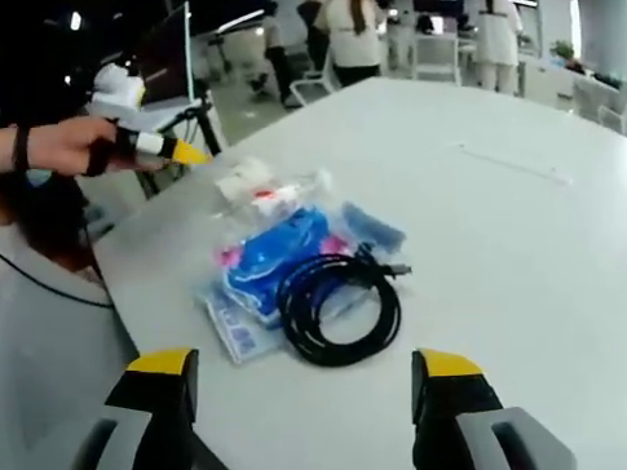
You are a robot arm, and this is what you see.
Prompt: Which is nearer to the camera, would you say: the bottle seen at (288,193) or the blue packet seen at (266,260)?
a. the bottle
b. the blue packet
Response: b

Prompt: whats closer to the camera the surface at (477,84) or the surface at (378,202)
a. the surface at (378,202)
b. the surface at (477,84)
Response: a

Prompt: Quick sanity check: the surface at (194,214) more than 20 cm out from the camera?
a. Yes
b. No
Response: a

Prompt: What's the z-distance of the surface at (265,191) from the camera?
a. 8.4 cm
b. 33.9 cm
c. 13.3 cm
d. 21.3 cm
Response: b

